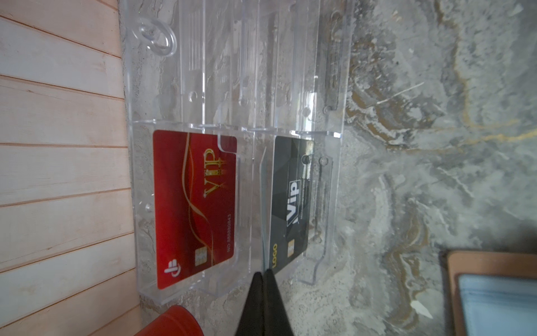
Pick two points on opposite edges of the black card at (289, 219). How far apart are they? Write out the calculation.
Physical size: about 8.3 cm
Edges: (287, 264), (294, 138)
Size in pixels = sqrt((294 - 287)^2 + (264 - 138)^2) = 126 px
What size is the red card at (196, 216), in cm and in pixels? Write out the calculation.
Physical size: about 8.0 cm
Edges: (194, 133), (198, 272)
Size in pixels = sqrt((198 - 194)^2 + (272 - 133)^2) = 139 px
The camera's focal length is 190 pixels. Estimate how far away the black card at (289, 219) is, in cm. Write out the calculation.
Depth = focal length * physical size / size in pixels = 190 * 8.3 / 126 = 12.5 cm
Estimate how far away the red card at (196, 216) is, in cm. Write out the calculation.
Depth = focal length * physical size / size in pixels = 190 * 8.0 / 139 = 10.9 cm
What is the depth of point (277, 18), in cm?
16.0
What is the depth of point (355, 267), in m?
0.145
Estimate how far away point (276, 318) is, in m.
0.065
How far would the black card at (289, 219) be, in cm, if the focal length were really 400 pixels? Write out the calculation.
Depth = focal length * physical size / size in pixels = 400 * 8.3 / 126 = 26.3 cm
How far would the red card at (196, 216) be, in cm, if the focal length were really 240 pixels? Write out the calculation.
Depth = focal length * physical size / size in pixels = 240 * 8.0 / 139 = 13.8 cm
